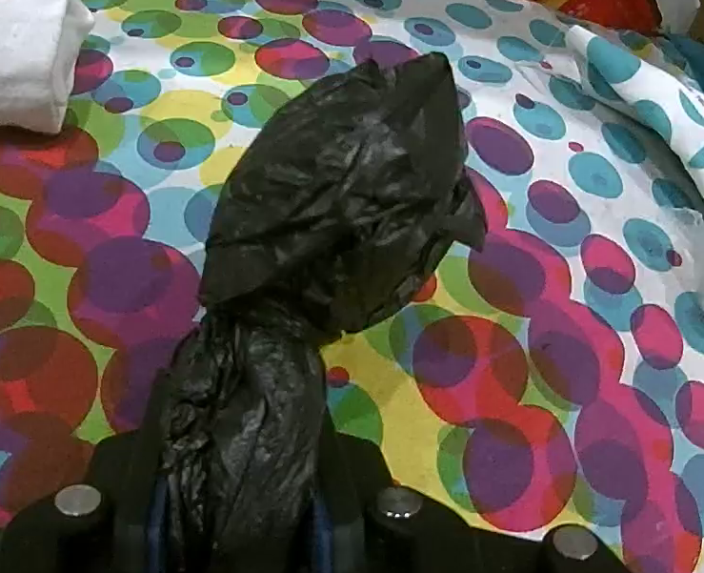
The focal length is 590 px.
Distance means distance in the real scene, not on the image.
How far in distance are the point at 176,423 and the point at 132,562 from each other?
2.6cm

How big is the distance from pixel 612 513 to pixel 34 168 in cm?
19.3

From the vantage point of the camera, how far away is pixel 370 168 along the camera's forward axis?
0.087 m

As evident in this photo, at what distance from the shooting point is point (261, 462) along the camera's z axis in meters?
0.086

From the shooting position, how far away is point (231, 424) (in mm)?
87

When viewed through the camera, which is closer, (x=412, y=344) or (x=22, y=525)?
(x=22, y=525)

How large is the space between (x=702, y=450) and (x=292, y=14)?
0.229 m

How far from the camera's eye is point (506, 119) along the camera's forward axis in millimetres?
218

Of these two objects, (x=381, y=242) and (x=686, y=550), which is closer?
(x=381, y=242)

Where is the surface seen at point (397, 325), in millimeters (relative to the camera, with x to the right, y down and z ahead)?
(12, 10, 153)

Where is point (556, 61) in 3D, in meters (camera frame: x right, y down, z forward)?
(0.103, -0.104, 0.257)

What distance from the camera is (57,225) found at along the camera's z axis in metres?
0.149

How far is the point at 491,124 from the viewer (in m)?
0.214

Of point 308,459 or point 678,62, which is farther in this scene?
point 678,62

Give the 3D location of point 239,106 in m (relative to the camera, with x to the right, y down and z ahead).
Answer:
(-0.038, -0.062, 0.192)

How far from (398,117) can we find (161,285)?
85 millimetres

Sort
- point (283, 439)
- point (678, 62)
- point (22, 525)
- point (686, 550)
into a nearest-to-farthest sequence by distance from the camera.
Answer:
point (22, 525) → point (283, 439) → point (686, 550) → point (678, 62)

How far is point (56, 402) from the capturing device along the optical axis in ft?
0.397

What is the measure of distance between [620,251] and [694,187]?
0.074 metres

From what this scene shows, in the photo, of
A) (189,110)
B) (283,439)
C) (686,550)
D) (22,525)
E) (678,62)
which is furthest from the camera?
(678,62)

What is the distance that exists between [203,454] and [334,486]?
2.1 cm

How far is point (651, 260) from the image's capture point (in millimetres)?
190

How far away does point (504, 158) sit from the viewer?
203 millimetres
